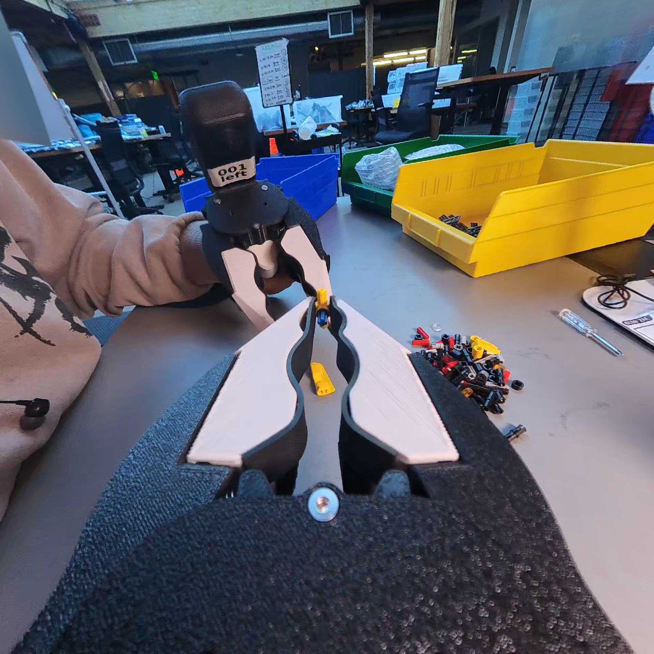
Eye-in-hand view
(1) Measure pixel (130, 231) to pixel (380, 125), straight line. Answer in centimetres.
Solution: 450 centimetres.
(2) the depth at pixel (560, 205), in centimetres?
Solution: 30 centimetres.
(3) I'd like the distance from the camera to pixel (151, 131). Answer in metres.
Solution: 3.77 metres.
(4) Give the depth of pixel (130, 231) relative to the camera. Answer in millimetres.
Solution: 321 millimetres.
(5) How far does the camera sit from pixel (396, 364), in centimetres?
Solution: 9 centimetres.
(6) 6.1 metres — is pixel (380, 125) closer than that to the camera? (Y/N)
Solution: Y.
